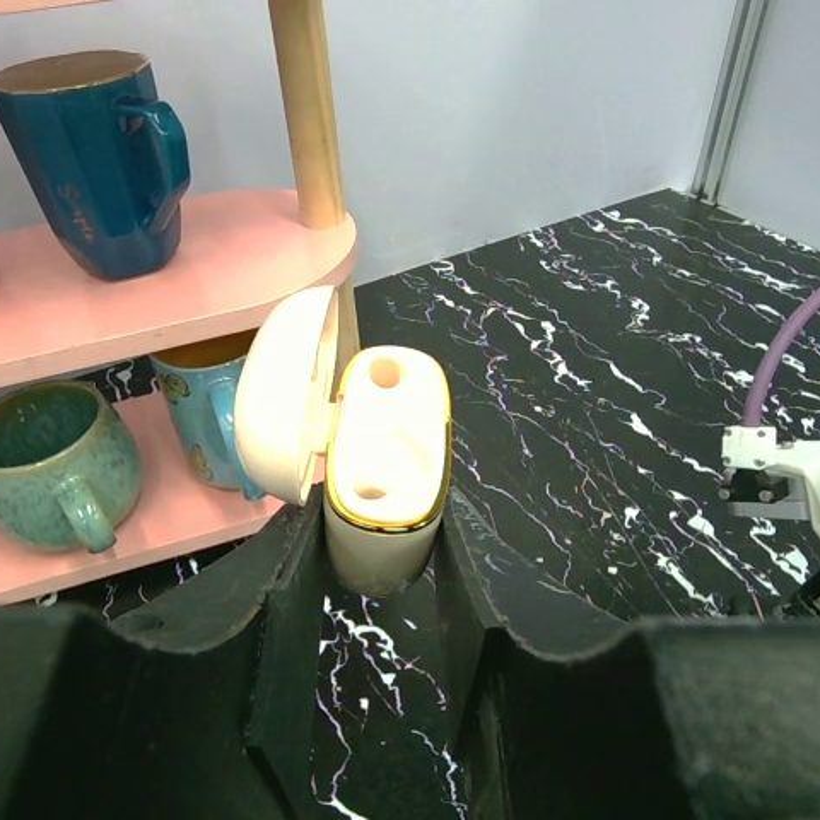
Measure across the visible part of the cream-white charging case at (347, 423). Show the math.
Physical span ≈ 4.9 cm
Edges: (262, 326), (437, 526)
Span in the image = sqrt((437 - 262)^2 + (526 - 326)^2) = 266 px
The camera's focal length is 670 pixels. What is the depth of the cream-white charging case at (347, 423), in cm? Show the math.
Distance from the camera = focal length * physical span / span in the image = 670 * 4.9 / 266 = 12.3 cm
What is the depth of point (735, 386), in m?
0.588
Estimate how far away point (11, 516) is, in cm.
41.7
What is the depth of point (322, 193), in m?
0.425
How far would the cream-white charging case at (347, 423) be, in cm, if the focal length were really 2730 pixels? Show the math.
Distance from the camera = focal length * physical span / span in the image = 2730 * 4.9 / 266 = 50.3 cm
